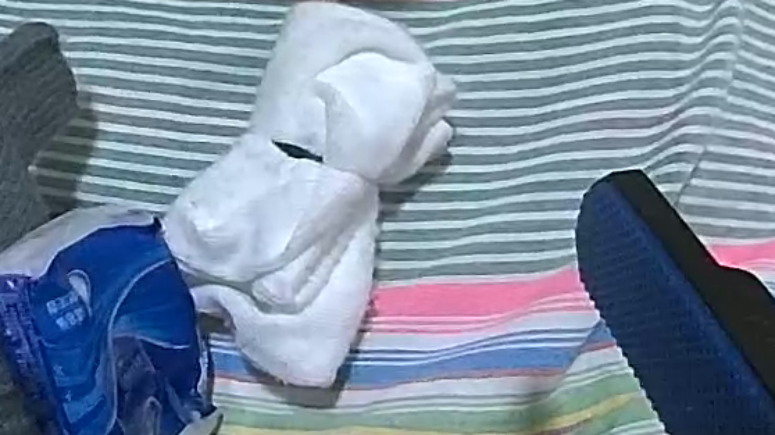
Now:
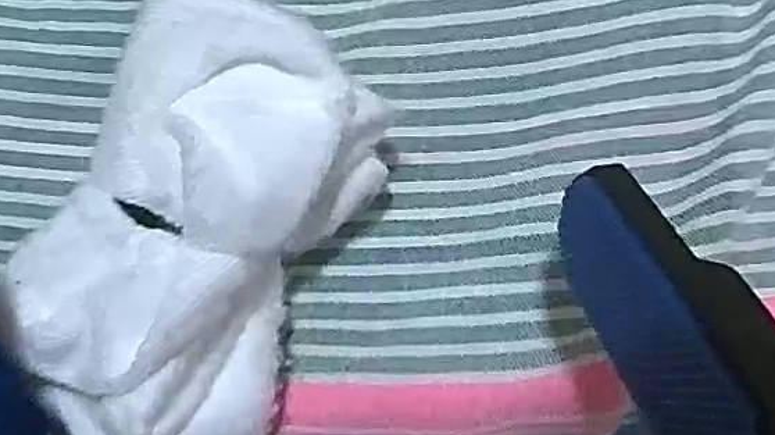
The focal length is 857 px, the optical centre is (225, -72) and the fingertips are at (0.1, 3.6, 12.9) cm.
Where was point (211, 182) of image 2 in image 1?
[345, 125]
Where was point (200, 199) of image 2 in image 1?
[338, 135]
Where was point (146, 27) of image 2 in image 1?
[295, 28]
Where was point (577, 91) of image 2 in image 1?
[576, 88]
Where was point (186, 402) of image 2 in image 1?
[317, 280]
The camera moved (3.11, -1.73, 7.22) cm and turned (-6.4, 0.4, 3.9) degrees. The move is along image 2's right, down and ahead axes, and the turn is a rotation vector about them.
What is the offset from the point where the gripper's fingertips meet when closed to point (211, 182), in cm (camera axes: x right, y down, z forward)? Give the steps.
Same point in image 1: (345, 125)
Lens distortion: small
Without the rotation = (345, 125) rotated by (6.4, -0.4, -3.9) degrees = (346, 18)
Disparity in y = 18 - 182 = -164 px
Pixels from centre = 18 - (-72) = 90 px
Depth = (focal length * move down - pixels from centre * move ahead) / disparity = (857 * (-1.73) - 90 * 7.22) / (-164) = (-1482.61 - 649.8) / (-164) = -2132.41 / (-164) = 13.0 cm
Right of the camera = (x - centre x) * depth / focal length = (211 - 225) * 13.0 / 857 = -0.2 cm
Down from the camera = (y - centre y) * depth / focal length = (182 - (-72)) * 13.0 / 857 = 3.9 cm
Offset = (right, down, depth) - fingertips = (-0.2, 3.9, 13.0) - (0.1, 3.6, 12.9) = (-0.3, 0.3, 0.1) cm
Would the fingertips close on that exact spot? yes
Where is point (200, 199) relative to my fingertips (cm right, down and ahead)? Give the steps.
Same point in image 1: (338, 135)
Lens distortion: small
Without the rotation = (338, 135) rotated by (6.4, -0.4, -3.9) degrees = (340, 28)
Disparity in y = 28 - 199 = -171 px
Pixels from centre = 28 - (-72) = 100 px
Depth = (focal length * move down - pixels from centre * move ahead) / disparity = (857 * (-1.73) - 100 * 7.22) / (-171) = (-1482.61 - 722) / (-171) = -2204.61 / (-171) = 12.9 cm
Right of the camera = (x - centre x) * depth / focal length = (200 - 225) * 12.9 / 857 = -0.4 cm
Down from the camera = (y - centre y) * depth / focal length = (199 - (-72)) * 12.9 / 857 = 4.1 cm
Offset = (right, down, depth) - fingertips = (-0.4, 4.1, 12.9) - (0.1, 3.6, 12.9) = (-0.5, 0.5, 0.0) cm
Would the fingertips close on that exact spot? yes
